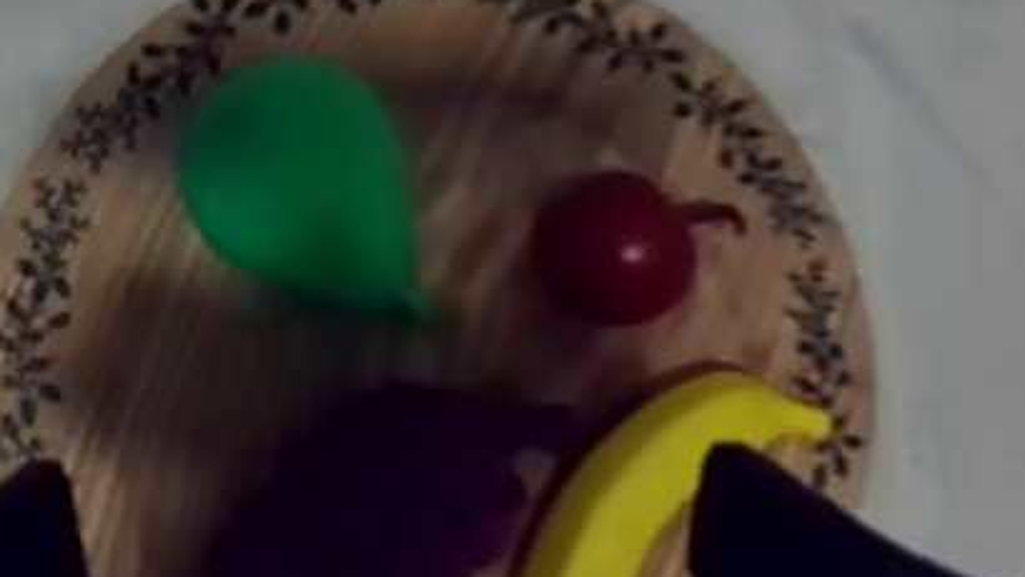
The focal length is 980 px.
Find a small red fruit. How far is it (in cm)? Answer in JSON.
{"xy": [617, 249], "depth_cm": 27.9}
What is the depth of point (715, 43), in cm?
33.5
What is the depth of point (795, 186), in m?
0.325
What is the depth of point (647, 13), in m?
0.325
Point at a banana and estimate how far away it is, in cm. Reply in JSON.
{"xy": [625, 540], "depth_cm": 27.7}
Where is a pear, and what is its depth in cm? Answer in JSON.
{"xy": [299, 184], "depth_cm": 25.4}
